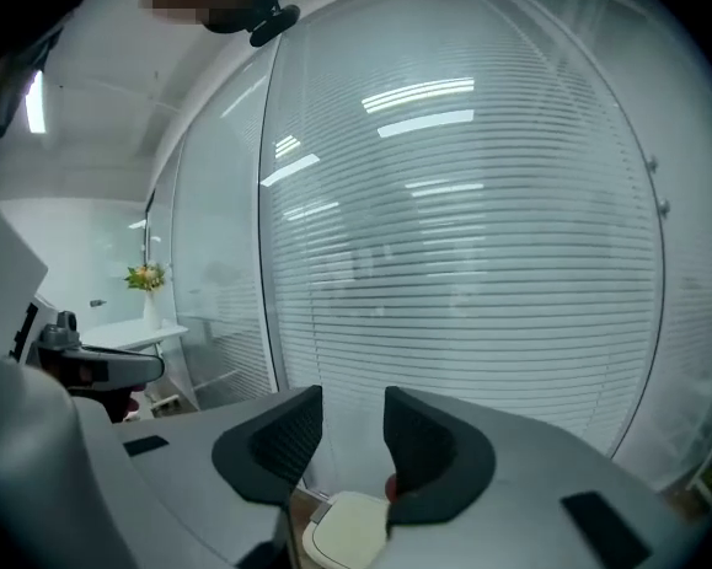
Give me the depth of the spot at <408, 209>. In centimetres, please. 36.5 cm.
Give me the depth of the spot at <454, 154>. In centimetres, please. 31.0 cm.
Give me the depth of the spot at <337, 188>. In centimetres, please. 43.2 cm.
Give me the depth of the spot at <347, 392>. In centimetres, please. 47.2 cm.
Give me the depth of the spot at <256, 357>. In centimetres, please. 61.7 cm.
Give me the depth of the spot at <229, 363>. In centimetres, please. 71.1 cm.
